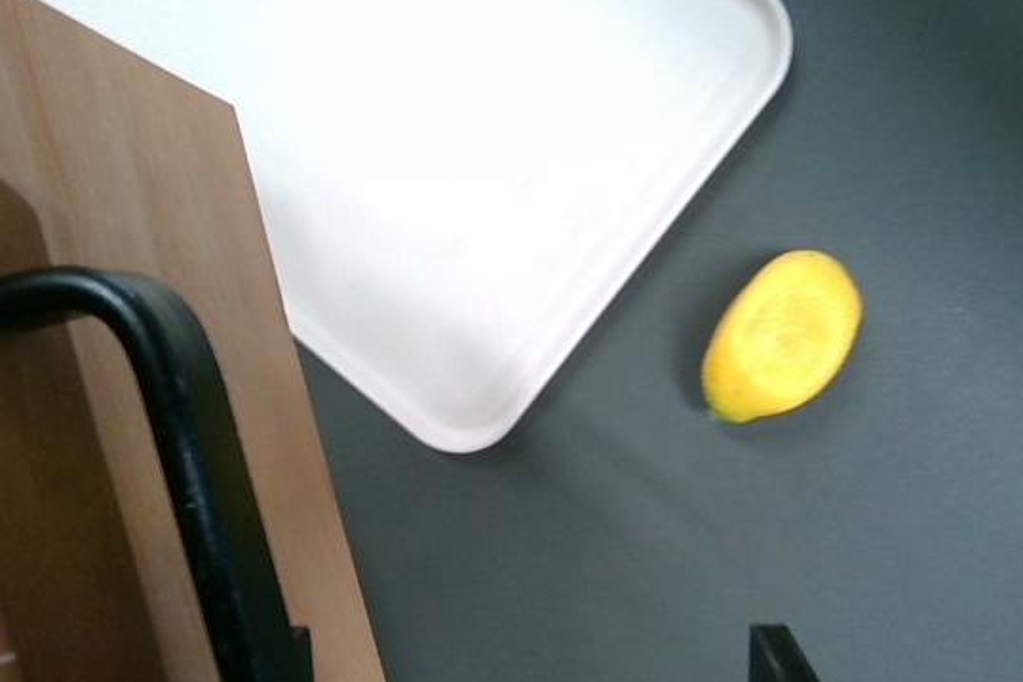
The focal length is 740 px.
Could you tell me whether the lemon at pixel <784, 331> would fit into a gap 100 mm wide? -> yes
Length of the straight line joining the black bar handle at pixel <193, 500> and the lemon at pixel <784, 331> in mm? A rough figure will do. Reply in plain English. -> approx 257 mm
Which is further into the scene, the black bar handle at pixel <193, 500> or the lemon at pixel <784, 331>? Reply in plain English. -> The lemon is deeper.
Tell me how long the lemon at pixel <784, 331> is, end to end. [mm] A rough figure will do. Reply in plain English. -> 84 mm end to end.
